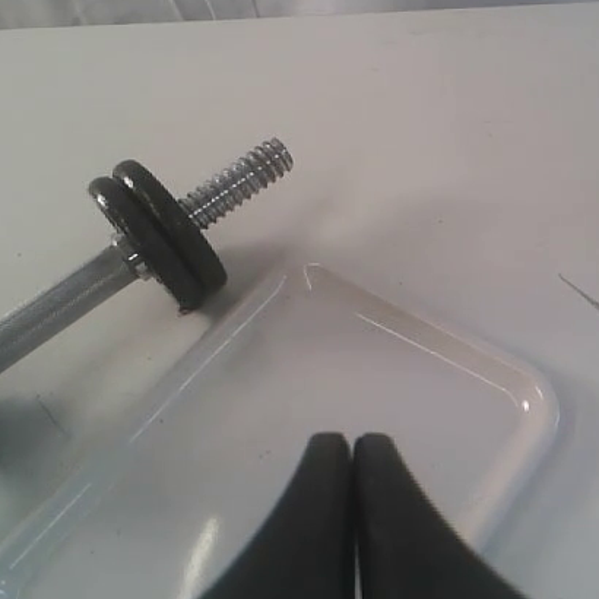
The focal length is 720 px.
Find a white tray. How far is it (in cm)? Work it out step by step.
Pixel: (314, 354)
Edges: (17, 532), (520, 361)
Size in pixels = √((520 - 17)² + (532 - 361)²) = 531 px
True size ≈ 27.2 cm
Distance from the camera = focal length × true size / size in pixels = 720 × 27.2 / 531 = 36.9 cm
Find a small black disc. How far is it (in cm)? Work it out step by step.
Pixel: (116, 203)
Edges: (98, 178), (201, 304)
Size in pixels = √((201 - 98)² + (304 - 178)²) = 163 px
True size ≈ 8.7 cm
Distance from the camera = focal length × true size / size in pixels = 720 × 8.7 / 163 = 38.4 cm
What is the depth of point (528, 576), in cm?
31.3
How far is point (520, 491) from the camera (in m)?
0.336
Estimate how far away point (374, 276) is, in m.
0.434
